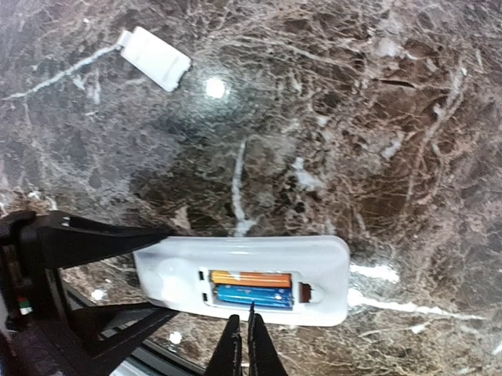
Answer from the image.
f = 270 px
Query: How far must I push the gripper forward so the fingertips line up with the small white battery cover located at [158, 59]? (Unit: centimeters) Return JSON.
Result: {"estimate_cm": 10.8}
Query: vertical distance from gripper axis to the small white battery cover (end-effector frame)? (Unit: centimeters) Return JSON. Positive means down.
Result: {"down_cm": -9.6}
Query: How far is the small white battery cover laterally from where the fingertips are? (Unit: centimeters) Return JSON. Use signs: + is right.
Result: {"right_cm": -5.5}
